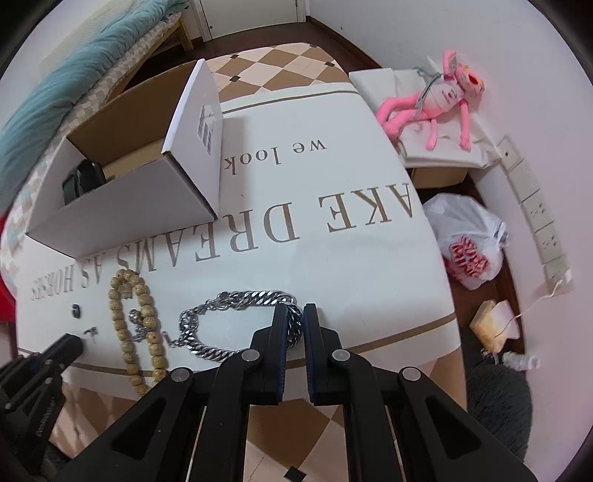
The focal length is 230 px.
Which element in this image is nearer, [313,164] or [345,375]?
[345,375]

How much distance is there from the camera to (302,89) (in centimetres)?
19.8

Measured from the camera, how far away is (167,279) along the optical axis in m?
0.142

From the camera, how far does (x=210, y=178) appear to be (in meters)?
0.139

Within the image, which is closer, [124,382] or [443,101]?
[124,382]

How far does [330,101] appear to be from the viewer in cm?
18.8

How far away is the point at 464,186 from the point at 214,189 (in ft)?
2.578

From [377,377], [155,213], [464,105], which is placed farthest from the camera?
[464,105]

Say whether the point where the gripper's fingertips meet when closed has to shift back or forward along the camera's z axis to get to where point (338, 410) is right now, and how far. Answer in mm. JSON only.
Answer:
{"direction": "back", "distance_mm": 19}

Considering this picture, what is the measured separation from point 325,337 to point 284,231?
0.079m

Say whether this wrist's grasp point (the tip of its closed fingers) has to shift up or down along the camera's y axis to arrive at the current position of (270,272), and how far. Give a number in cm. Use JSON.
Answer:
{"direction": "up", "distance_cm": 2.4}

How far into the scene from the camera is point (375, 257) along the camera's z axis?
0.453ft

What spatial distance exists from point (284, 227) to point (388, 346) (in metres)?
0.100

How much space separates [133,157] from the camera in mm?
184

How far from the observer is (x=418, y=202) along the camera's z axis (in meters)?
0.149

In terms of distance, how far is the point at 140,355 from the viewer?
12.5cm

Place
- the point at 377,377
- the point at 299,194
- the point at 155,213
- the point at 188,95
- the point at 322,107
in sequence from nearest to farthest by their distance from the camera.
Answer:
the point at 377,377 < the point at 188,95 < the point at 155,213 < the point at 299,194 < the point at 322,107

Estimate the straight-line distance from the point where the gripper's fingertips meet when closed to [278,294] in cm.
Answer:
1.7

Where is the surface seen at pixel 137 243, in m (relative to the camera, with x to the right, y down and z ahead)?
(-0.127, -0.008, 0.153)

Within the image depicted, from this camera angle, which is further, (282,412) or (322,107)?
(322,107)

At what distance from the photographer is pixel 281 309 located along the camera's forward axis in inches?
4.55

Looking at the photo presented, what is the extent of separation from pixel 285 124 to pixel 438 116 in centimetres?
62.1

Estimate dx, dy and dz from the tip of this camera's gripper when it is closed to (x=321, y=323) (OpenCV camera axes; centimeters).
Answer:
(1.4, 0.4, -0.1)

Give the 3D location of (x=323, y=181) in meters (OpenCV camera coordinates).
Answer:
(0.021, -0.051, 0.158)

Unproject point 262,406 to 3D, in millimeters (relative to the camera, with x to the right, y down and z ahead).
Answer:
(-19, 93, 114)

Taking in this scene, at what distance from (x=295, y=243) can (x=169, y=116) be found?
175 mm

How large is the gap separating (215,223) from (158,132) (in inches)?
5.28
